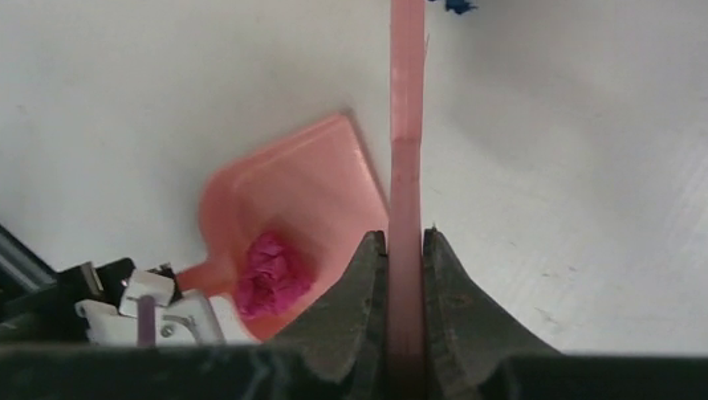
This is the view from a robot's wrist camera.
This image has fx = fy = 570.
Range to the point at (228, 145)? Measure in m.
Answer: Estimated at 0.434 metres.
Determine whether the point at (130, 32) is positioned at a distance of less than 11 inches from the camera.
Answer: No.
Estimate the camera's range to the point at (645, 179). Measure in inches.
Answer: Approximately 11.9 inches.
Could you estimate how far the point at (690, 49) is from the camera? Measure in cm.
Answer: Around 27.7 centimetres.
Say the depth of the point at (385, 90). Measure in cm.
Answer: 37.2 centimetres, roughly.
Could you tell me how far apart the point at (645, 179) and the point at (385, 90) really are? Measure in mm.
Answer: Estimated: 168 millimetres.
